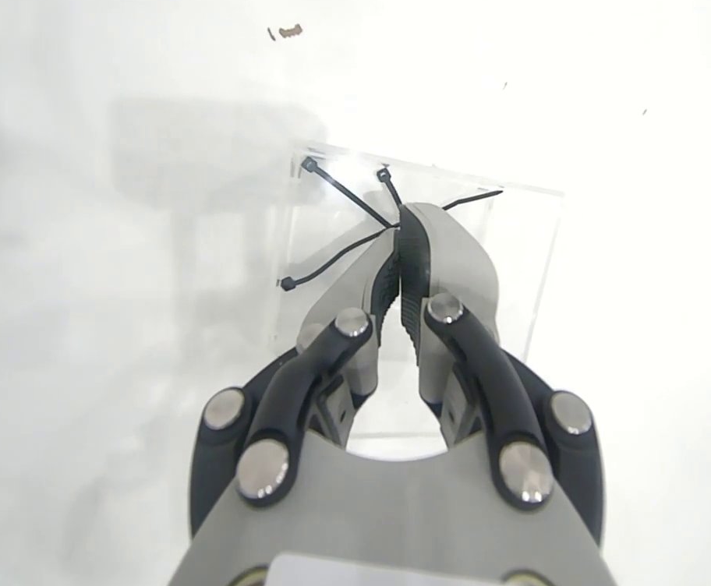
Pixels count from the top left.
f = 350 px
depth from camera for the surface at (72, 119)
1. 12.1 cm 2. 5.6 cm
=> 1
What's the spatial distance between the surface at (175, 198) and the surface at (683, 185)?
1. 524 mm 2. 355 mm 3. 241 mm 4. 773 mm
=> 3
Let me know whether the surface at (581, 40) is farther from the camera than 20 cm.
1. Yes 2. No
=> 2
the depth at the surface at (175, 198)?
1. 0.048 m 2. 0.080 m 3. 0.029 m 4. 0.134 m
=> 4
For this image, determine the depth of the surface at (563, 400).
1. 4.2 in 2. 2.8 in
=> 2
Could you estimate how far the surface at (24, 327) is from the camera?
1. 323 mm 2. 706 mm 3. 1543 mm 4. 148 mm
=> 4
